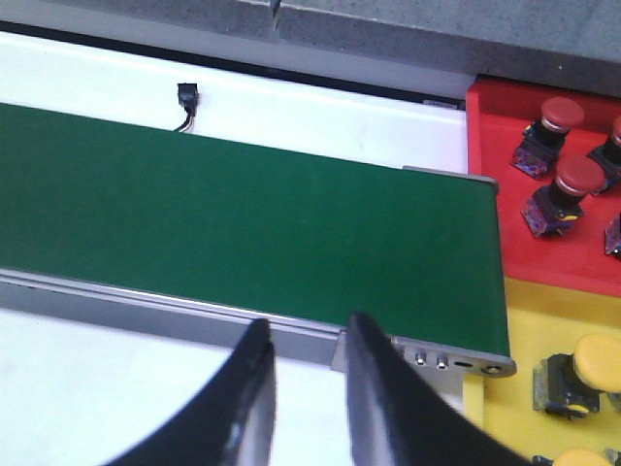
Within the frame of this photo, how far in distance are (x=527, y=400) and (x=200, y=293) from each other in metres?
0.25

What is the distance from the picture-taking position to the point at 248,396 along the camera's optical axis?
89mm

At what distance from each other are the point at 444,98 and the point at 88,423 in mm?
464

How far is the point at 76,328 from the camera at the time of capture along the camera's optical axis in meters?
0.36

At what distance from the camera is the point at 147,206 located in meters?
0.35

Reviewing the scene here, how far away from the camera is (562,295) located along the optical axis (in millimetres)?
381

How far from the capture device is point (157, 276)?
0.32 meters

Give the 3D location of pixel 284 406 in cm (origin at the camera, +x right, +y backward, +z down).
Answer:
(-1.6, -34.3, 13.2)

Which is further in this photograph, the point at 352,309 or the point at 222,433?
the point at 352,309

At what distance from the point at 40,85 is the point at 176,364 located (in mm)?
358

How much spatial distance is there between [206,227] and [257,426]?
0.836ft

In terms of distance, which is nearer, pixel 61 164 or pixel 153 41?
pixel 61 164

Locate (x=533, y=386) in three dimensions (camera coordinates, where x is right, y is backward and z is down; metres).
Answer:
(0.168, -0.359, 0.123)

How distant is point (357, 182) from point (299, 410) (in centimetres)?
17.6

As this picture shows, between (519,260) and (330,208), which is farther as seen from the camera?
(519,260)

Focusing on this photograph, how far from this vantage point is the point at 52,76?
0.53m

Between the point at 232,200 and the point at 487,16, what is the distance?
1.079 feet

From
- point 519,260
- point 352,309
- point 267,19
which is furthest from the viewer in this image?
point 267,19

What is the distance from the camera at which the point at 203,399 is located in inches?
3.06

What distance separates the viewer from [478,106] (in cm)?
49.9

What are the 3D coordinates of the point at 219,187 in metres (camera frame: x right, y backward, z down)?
(-0.067, -0.366, -0.026)

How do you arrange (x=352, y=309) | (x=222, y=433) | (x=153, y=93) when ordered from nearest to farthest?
(x=222, y=433) < (x=352, y=309) < (x=153, y=93)

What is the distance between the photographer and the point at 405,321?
0.31 m
